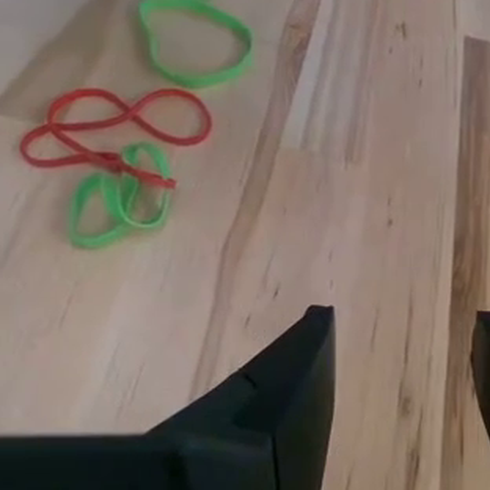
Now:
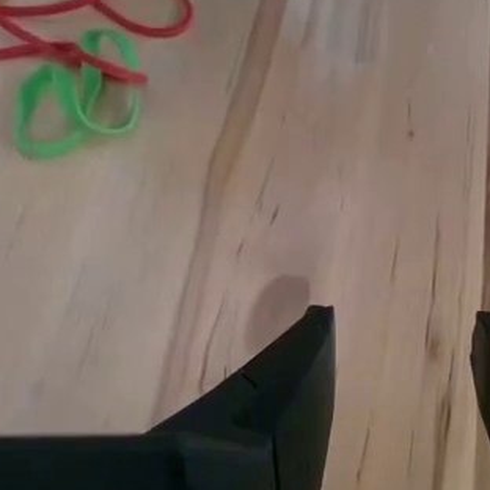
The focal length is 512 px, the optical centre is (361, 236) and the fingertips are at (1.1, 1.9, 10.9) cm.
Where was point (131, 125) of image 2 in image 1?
[161, 220]
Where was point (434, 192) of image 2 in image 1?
[408, 272]
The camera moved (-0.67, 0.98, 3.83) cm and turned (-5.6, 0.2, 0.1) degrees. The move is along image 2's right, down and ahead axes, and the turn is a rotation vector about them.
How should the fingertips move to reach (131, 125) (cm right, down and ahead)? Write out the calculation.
Same point in image 1: (161, 220)
Lens distortion: small
With the camera's turn undone = (161, 220) rotated by (5.6, -0.2, -0.1) degrees = (157, 170)
Disparity in y = 170 − 125 = 45 px
Pixels from centre = 170 − 236 = -66 px
Depth = (focal length × move down − pixels from centre × move ahead) ÷ disparity = (512 × 0.98 − (-66) × 3.83) ÷ 45 = (501.76 − (-252.78)) ÷ 45 = 754.54 ÷ 45 = 16.8 cm
Right of the camera = (x − centre x) × depth ÷ focal length = (131 − 361) × 16.8 ÷ 512 = -7.5 cm
Down from the camera = (y − centre y) × depth ÷ focal length = (125 − 236) × 16.8 ÷ 512 = -3.6 cm
Offset = (right, down, depth) − fingertips = (-7.5, -3.6, 16.8) − (1.1, 1.9, 10.9) = (-8.6, -5.5, 5.9) cm
Would the fingertips close on that exact spot? no
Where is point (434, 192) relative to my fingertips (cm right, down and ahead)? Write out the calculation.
Same point in image 1: (408, 272)
Lens distortion: small
With the camera's turn undone = (408, 272) rotated by (5.6, -0.2, -0.1) degrees = (406, 222)
Disparity in y = 222 − 192 = 30 px
Pixels from centre = 222 − 236 = -14 px
Depth = (focal length × move down − pixels from centre × move ahead) ÷ disparity = (512 × 0.98 − (-14) × 3.83) ÷ 30 = (501.76 − (-53.62)) ÷ 30 = 555.38 ÷ 30 = 18.5 cm
Right of the camera = (x − centre x) × depth ÷ focal length = (434 − 361) × 18.5 ÷ 512 = 2.6 cm
Down from the camera = (y − centre y) × depth ÷ focal length = (192 − 236) × 18.5 ÷ 512 = -1.6 cm
Offset = (right, down, depth) − fingertips = (2.6, -1.6, 18.5) − (1.1, 1.9, 10.9) = (1.5, -3.5, 7.6) cm
Would the fingertips close on that exact spot? no
